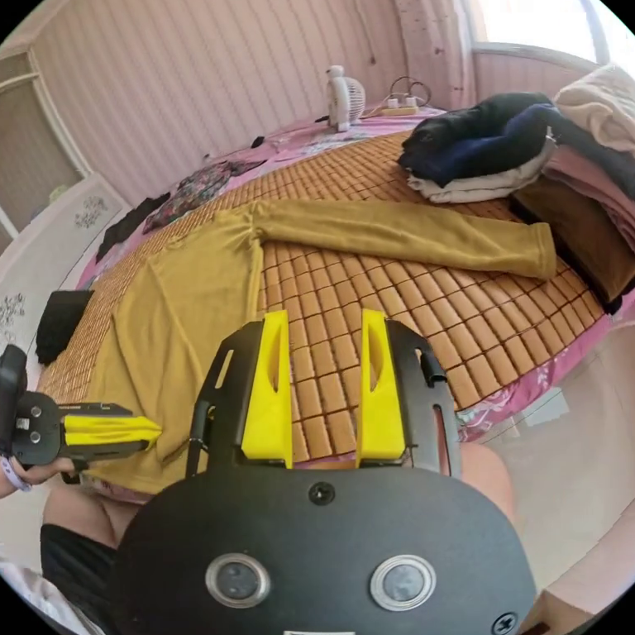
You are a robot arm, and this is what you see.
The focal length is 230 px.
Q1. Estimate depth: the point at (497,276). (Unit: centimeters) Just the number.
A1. 22.7

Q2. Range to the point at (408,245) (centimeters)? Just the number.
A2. 28.3

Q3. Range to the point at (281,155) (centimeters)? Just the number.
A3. 78.5

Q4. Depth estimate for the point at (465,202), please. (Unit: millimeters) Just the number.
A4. 307

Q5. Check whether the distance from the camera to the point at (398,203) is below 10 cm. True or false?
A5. False.

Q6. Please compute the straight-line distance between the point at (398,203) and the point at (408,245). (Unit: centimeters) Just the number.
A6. 11.2

